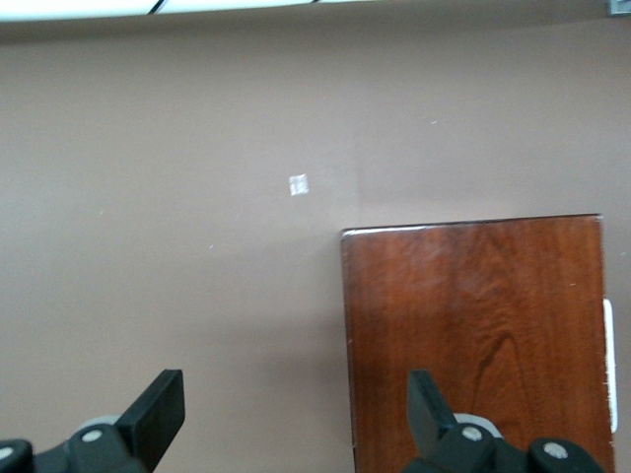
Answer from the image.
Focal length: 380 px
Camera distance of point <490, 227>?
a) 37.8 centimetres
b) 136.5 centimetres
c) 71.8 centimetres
a) 37.8 centimetres
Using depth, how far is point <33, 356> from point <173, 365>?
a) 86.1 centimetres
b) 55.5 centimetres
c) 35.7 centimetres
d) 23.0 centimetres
d) 23.0 centimetres
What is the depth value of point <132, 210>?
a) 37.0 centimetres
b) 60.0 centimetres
b) 60.0 centimetres
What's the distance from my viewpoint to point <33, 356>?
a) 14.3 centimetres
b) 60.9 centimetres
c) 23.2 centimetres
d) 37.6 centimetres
b) 60.9 centimetres
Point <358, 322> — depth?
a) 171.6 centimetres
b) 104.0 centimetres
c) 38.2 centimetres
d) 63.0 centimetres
c) 38.2 centimetres
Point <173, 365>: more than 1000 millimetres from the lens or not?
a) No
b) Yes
a) No
